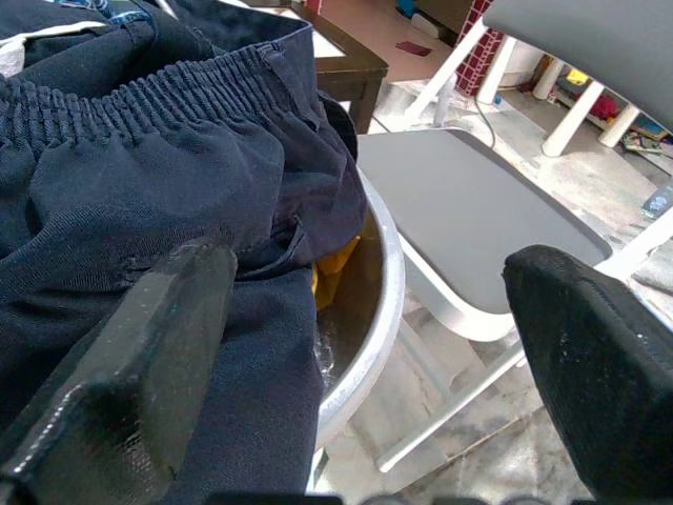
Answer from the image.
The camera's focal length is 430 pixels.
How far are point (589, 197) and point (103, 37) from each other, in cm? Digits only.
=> 155.4
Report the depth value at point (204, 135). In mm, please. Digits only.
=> 148
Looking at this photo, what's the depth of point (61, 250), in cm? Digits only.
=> 10.7
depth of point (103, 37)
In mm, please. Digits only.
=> 166
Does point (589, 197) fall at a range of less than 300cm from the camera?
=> yes
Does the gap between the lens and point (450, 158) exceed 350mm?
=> yes
